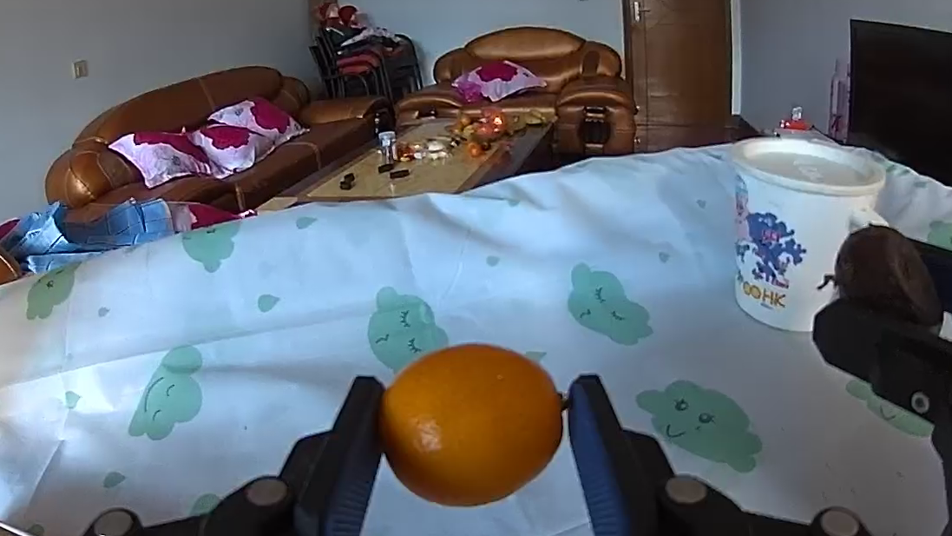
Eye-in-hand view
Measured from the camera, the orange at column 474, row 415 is one hundred millimetres away.
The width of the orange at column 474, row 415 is thirty-eight millimetres.
